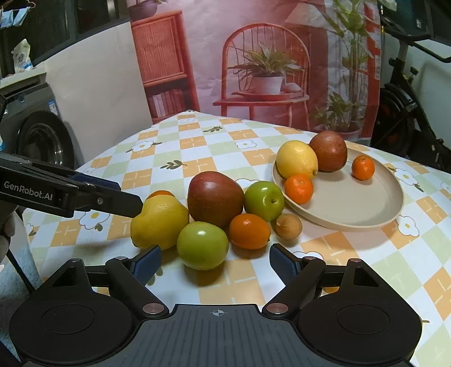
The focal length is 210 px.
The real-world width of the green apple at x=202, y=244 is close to 45mm.
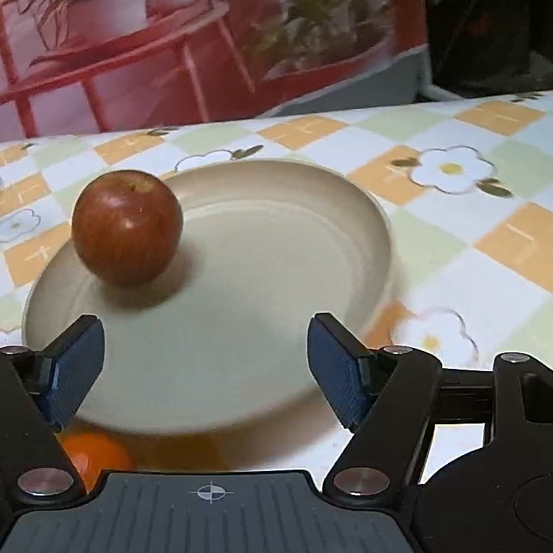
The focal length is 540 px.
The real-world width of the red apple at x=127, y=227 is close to 60mm.
